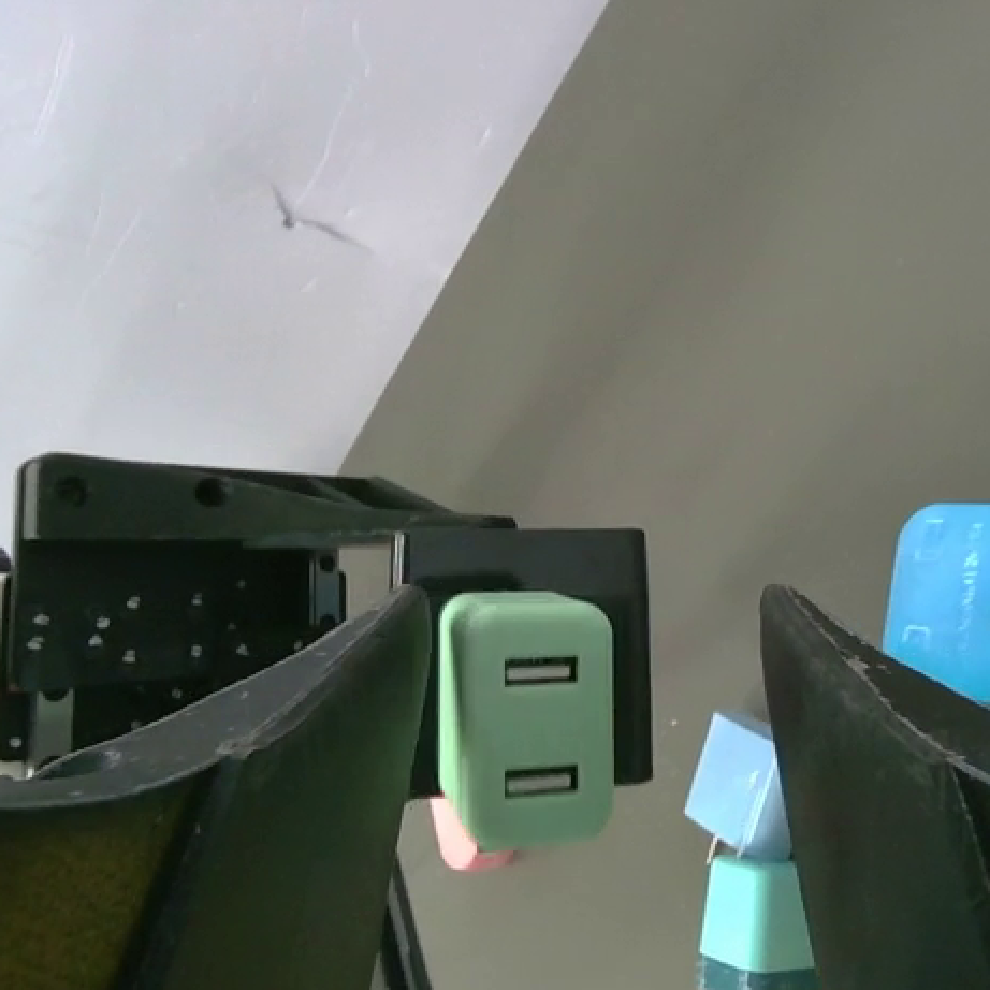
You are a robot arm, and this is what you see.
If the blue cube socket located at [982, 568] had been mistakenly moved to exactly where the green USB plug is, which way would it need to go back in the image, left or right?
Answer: Right
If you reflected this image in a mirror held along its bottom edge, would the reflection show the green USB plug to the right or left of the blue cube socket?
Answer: Left
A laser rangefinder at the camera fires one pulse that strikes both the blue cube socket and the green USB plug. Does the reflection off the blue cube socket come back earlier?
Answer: No
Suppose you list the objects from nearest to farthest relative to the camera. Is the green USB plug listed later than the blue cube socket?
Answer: No
